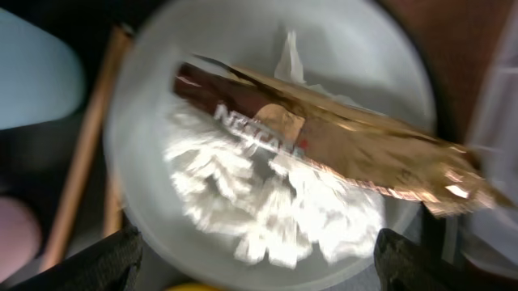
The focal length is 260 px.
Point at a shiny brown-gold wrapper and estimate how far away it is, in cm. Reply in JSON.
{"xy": [358, 145], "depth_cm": 13.9}
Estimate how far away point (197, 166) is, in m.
0.172
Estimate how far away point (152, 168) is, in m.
0.182
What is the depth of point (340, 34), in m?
0.159
